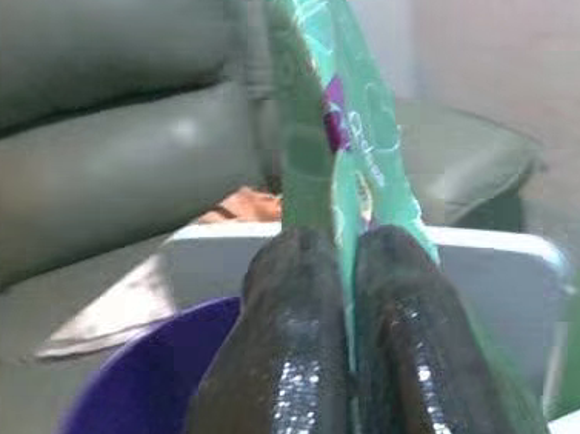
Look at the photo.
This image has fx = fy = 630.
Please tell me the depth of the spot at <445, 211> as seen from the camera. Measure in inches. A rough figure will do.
About 31 inches from the camera.

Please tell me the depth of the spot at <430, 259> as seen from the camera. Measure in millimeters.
I'd say 82 millimeters.

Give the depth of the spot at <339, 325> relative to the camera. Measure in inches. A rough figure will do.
3 inches.

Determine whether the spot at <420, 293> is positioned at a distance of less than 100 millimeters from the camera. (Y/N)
Y

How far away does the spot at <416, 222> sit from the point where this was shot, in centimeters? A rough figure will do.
Close to 14 centimeters.

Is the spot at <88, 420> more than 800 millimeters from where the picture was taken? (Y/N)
N

